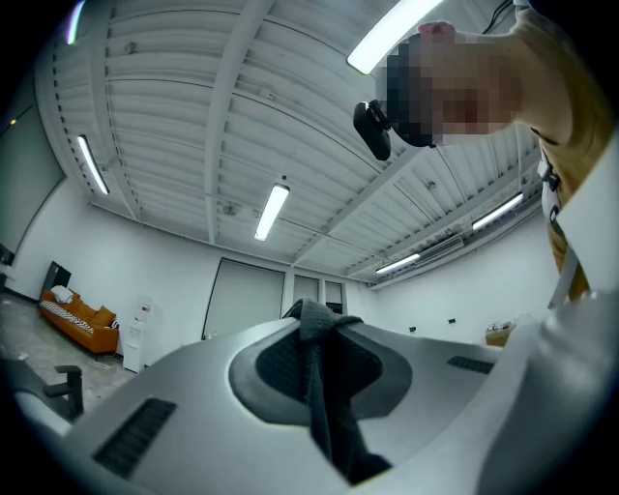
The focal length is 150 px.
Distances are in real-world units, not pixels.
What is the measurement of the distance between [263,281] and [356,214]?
253.3 cm

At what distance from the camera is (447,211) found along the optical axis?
208.4 centimetres

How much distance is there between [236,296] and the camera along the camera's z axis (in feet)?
9.184

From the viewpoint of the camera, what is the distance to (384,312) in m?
4.293

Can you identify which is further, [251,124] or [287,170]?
[287,170]

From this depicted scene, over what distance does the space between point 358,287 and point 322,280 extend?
4.452 feet

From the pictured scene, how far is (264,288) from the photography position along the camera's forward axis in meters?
3.209

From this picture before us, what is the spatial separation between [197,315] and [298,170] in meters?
3.046

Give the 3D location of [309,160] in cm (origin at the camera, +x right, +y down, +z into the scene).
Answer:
(-3.7, -98.1, 153.1)

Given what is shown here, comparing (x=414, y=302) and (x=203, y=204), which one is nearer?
(x=203, y=204)

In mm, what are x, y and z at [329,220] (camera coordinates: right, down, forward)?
(273, -421, 2447)

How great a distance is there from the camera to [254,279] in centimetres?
317.8

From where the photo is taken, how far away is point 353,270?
403.0 cm

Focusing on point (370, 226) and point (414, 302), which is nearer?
point (370, 226)

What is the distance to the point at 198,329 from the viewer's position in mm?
2084

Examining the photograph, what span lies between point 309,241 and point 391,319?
12.044ft

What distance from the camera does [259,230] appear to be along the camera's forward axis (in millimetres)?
2107

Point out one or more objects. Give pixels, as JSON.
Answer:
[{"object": "cloth", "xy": [324, 405]}]
